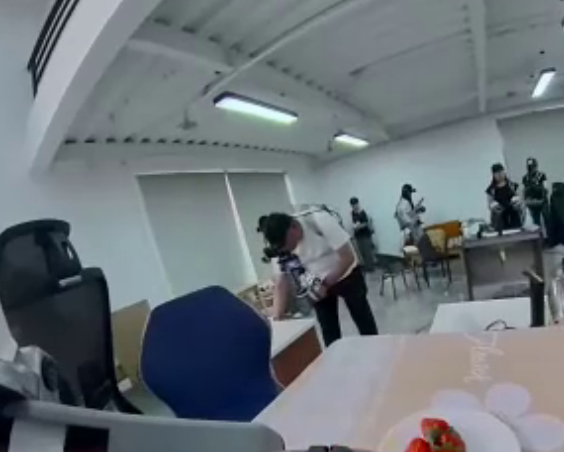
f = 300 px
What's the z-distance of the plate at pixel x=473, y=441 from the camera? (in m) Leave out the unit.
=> 0.228
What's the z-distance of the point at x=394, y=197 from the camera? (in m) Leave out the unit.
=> 4.941
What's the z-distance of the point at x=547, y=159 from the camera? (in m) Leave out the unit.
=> 3.847
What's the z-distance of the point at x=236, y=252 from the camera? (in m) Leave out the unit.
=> 4.694
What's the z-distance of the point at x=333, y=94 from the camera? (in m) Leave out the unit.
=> 3.898
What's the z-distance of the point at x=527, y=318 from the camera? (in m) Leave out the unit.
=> 0.751
